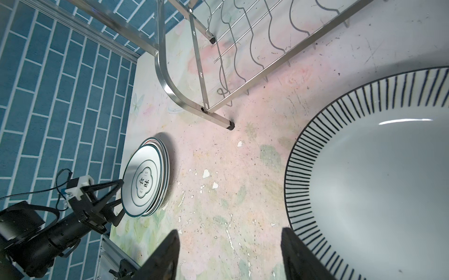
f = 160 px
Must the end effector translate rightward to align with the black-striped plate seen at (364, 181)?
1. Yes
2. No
1
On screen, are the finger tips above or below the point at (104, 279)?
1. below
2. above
2
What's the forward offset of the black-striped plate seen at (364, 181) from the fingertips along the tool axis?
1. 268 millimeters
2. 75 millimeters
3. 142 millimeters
2
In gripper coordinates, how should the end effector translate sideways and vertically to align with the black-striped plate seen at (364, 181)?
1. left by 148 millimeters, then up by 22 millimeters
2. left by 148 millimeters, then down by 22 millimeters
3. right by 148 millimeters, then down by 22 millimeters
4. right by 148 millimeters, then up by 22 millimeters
3
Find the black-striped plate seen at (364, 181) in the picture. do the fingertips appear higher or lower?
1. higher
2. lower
2
